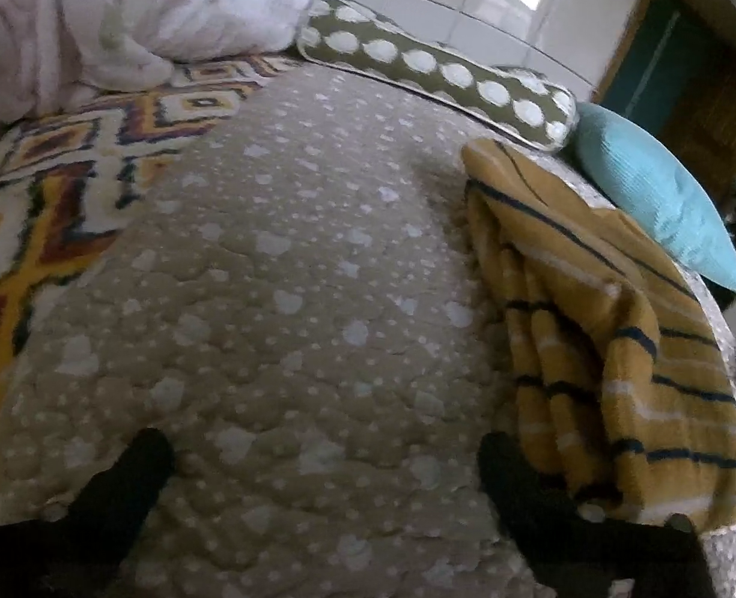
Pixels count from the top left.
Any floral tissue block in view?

no

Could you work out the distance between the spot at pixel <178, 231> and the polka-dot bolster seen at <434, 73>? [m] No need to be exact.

approximately 0.42 metres

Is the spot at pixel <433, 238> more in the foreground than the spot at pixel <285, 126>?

yes

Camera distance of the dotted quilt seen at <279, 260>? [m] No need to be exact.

approximately 0.16 metres

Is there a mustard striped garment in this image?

yes

